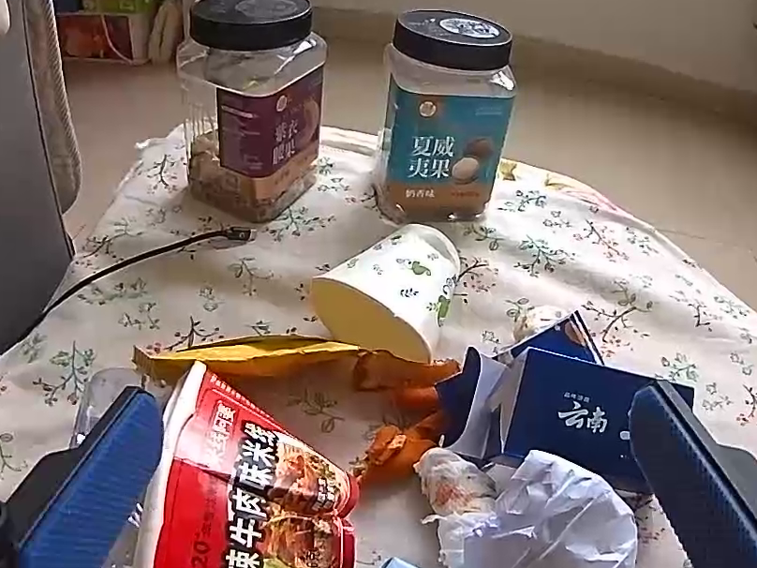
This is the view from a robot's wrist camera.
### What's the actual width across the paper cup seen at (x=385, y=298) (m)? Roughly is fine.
My estimate is 0.08 metres.

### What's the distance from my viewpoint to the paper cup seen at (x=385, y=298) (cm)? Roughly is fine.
Estimated at 34 centimetres.

